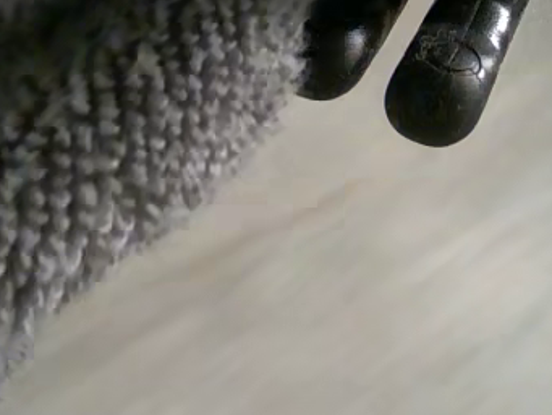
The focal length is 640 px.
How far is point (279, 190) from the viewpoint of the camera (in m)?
0.685

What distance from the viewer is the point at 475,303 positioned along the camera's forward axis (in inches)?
27.18

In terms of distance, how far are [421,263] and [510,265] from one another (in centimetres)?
11.0

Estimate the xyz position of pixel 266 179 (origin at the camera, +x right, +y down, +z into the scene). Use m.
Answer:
(-0.011, -0.031, 0.687)

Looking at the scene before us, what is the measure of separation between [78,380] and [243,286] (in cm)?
17.2

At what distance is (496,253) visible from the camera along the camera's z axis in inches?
28.74

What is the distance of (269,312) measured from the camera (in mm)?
618

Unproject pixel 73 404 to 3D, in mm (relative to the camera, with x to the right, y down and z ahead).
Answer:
(-166, 161, 529)

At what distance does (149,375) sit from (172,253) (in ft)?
0.380

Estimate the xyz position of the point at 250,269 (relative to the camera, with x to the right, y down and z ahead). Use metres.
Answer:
(-0.026, 0.060, 0.632)

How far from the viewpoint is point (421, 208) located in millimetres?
729

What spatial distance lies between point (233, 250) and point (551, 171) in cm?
43.5

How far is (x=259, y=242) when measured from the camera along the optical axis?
648 millimetres

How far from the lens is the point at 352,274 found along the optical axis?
0.663 meters

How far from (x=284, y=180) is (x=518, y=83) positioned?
39.8 cm

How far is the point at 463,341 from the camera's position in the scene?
66.6cm

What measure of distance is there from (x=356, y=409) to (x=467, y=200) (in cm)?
28.5

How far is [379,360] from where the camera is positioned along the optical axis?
2.063 ft
